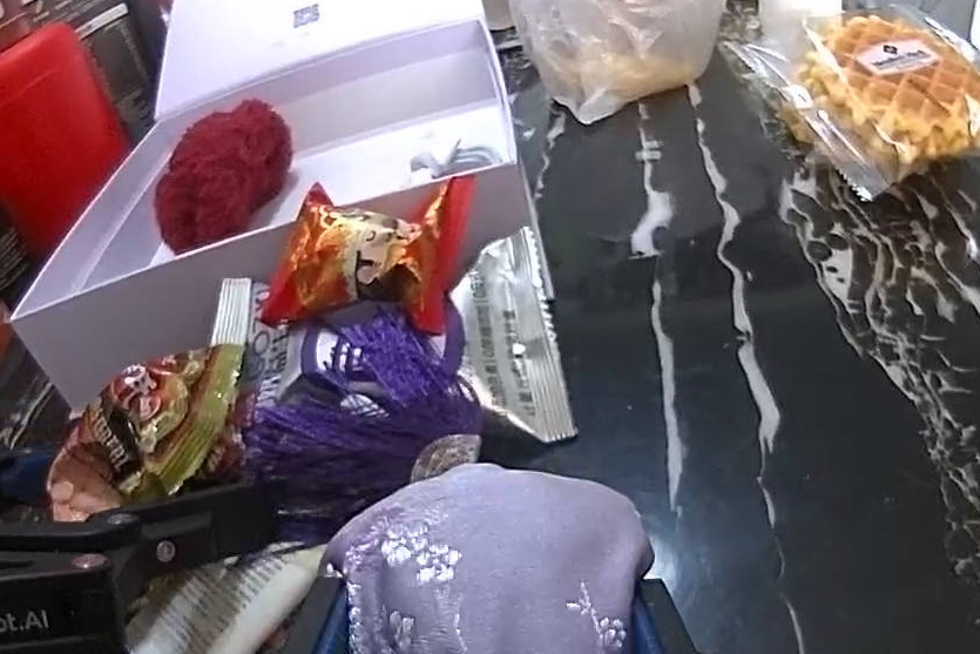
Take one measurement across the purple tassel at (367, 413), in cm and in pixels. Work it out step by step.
Real size ≈ 6.6 cm
Endpoints: (255, 481), (454, 362)
Size in pixels = √((454 - 255)² + (481 - 362)²) = 232 px
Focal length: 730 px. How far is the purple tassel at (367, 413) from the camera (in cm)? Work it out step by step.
Depth = focal length × real size / size in pixels = 730 × 6.6 / 232 = 20.8 cm
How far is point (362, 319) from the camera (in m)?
0.211
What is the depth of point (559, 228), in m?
0.304
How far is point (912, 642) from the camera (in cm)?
14.5
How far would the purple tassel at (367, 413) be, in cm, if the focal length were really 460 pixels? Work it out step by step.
Depth = focal length × real size / size in pixels = 460 × 6.6 / 232 = 13.1 cm
